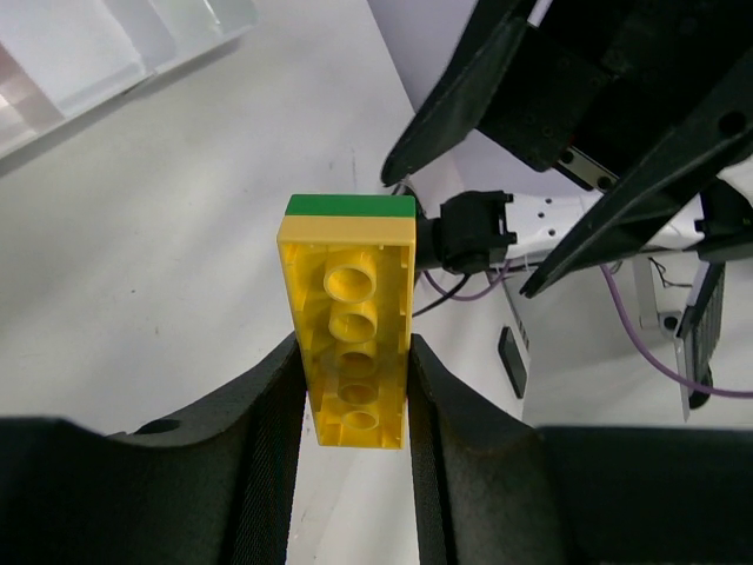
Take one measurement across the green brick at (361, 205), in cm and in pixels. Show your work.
Real size ≈ 2.9 cm
Edge pixels: (288, 204), (414, 207)
Size in pixels = sqrt((414 - 288)^2 + (207 - 204)^2) = 126 px
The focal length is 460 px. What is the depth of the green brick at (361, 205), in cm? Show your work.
Depth = focal length * real size / size in pixels = 460 * 2.9 / 126 = 10.6 cm
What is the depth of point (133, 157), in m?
0.31
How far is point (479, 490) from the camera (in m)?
0.05
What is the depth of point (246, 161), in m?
0.40
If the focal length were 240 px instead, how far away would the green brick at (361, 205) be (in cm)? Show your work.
Depth = focal length * real size / size in pixels = 240 * 2.9 / 126 = 5.5 cm
